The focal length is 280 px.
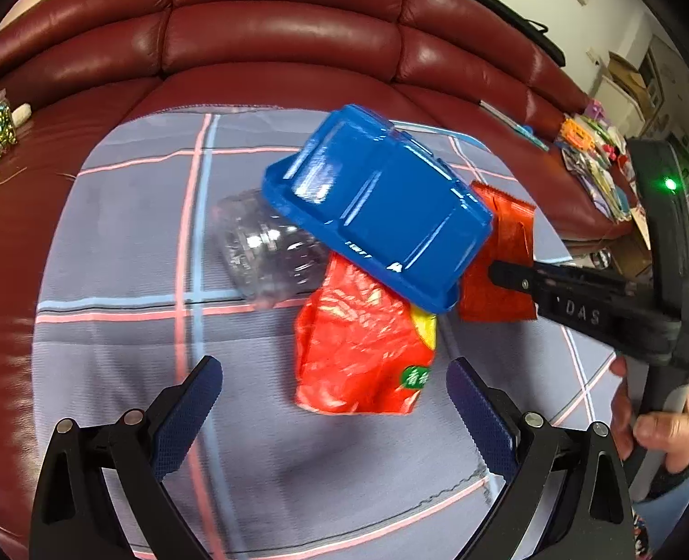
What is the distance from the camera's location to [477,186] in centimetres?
19.1

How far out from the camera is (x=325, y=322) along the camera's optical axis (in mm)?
127

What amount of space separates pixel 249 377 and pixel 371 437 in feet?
0.250

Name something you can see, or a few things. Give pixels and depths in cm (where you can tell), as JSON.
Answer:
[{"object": "orange packet", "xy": [504, 242], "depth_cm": 18.4}, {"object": "clear bottle", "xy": [262, 247]}, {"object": "upturned blue plastic tub", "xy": [381, 215], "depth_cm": 12.0}, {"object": "checked cloth", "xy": [113, 206], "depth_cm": 16.8}, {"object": "crumpled red snack bag", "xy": [358, 342], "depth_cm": 13.0}]

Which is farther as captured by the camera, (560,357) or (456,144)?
(456,144)

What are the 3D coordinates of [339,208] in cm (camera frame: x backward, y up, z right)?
(-12.0, 3.2, -0.2)

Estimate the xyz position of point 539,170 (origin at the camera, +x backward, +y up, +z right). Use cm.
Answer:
(-63.9, 32.8, 58.7)

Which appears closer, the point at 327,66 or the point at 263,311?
the point at 263,311

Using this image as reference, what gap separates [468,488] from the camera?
0.429 feet

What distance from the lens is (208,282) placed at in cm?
16.1

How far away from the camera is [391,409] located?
0.144 m

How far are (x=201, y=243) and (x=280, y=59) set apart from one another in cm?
70.4

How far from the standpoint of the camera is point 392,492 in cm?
12.3

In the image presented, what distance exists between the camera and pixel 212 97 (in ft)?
1.310

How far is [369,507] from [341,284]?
4.92 inches

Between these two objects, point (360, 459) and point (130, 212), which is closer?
point (360, 459)

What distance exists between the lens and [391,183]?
11.3 cm

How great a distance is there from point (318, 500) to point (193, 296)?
0.456 ft
